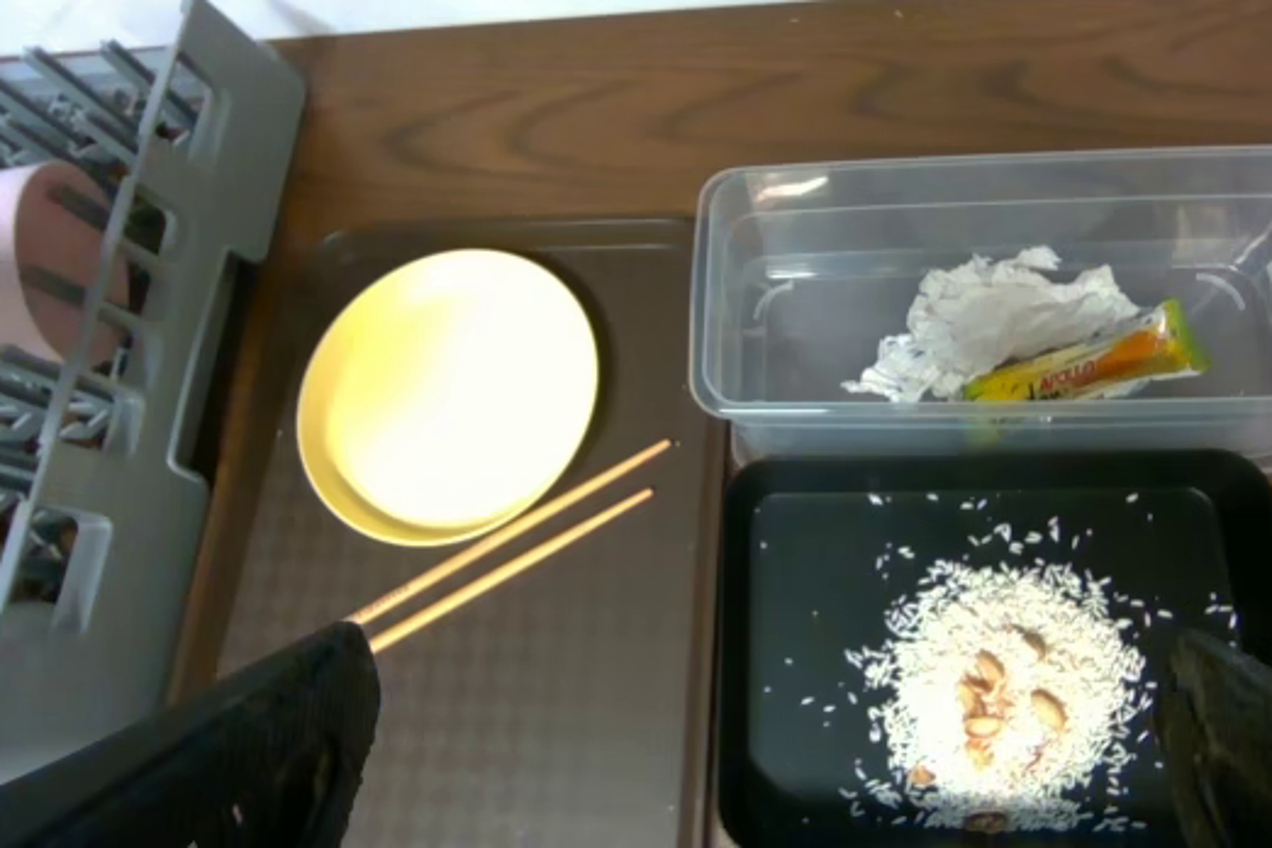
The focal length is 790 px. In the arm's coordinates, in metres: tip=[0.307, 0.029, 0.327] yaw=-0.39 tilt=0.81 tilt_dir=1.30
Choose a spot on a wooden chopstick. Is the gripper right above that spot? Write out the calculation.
Wooden chopstick: pixel (500, 576)
Where the gripper would land: (837, 711)
Offset right in the image ≈ -0.186 m
Offset up in the image ≈ 0.068 m
Image right, in the arm's axes = (cos(yaw), sin(yaw)) = (cos(-0.39), sin(-0.39)) = (0.925, -0.380)
Image up, in the arm's axes = (-sin(yaw), cos(yaw)) = (0.380, 0.925)
Move = offset right × image right + offset up × image up = -0.186 × (0.925, -0.380) + 0.068 × (0.380, 0.925) = (-0.146, 0.134) m
New position = tip + move = (0.307, 0.029) + (-0.146, 0.134) = (0.161, 0.163) m
Distance to move = √((-0.146)² + 0.134²) = 0.198 m
Lined up (within 0.02 m)? 0.198 ≥ 0.02, so no
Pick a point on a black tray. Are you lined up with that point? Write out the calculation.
Black tray: pixel (1187, 542)
Where the gripper would land: (837, 711)
Offset right in the image ≈ 0.184 m
Offset up in the image ≈ 0.083 m
Image right, in the arm's axes = (cos(yaw), sin(yaw)) = (cos(-0.39), sin(-0.39)) = (0.925, -0.380)
Image up, in the arm's axes = (-sin(yaw), cos(yaw)) = (0.380, 0.925)
Move = offset right × image right + offset up × image up = 0.184 × (0.925, -0.380) + 0.083 × (0.380, 0.925) = (0.202, 0.007) m
New position = tip + move = (0.307, 0.029) + (0.202, 0.007) = (0.509, 0.036) m
Distance to move = √(0.202² + 0.007²) = 0.202 m
Lined up (within 0.02 m)? 0.202 ≥ 0.02, so no
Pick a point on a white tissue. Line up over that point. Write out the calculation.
White tissue: pixel (992, 313)
Where the gripper would land: (837, 711)
Offset right in the image ≈ 0.092 m
Offset up in the image ≈ 0.208 m
Image right, in the arm's axes = (cos(yaw), sin(yaw)) = (cos(-0.39), sin(-0.39)) = (0.925, -0.380)
Image up, in the arm's axes = (-sin(yaw), cos(yaw)) = (0.380, 0.925)
Move = offset right × image right + offset up × image up = 0.092 × (0.925, -0.380) + 0.208 × (0.380, 0.925) = (0.164, 0.157) m
New position = tip + move = (0.307, 0.029) + (0.164, 0.157) = (0.471, 0.186) m
Distance to move = √(0.164² + 0.157²) = 0.227 m
Lined up already (within 0.02 m)? 0.227 ≥ 0.02, so no
